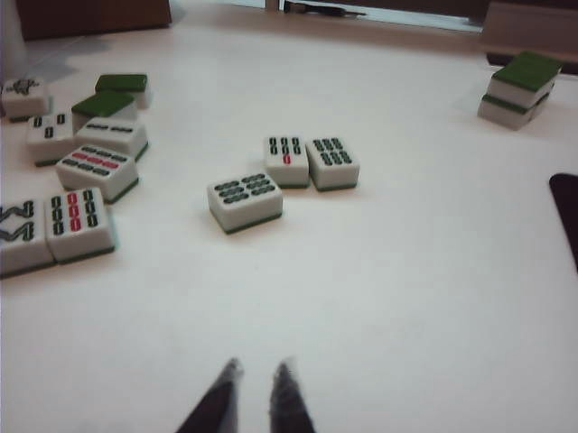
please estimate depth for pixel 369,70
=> Looks like 50 cm.
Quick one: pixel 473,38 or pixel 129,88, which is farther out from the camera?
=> Pixel 473,38, it's more distant.
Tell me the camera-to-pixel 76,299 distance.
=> The camera is 23 cm from pixel 76,299.
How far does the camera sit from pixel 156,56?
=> It's 50 cm away.
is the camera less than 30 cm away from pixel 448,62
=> nope
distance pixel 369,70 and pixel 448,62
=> Approximately 12 cm.
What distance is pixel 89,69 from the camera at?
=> Depth: 46 cm.
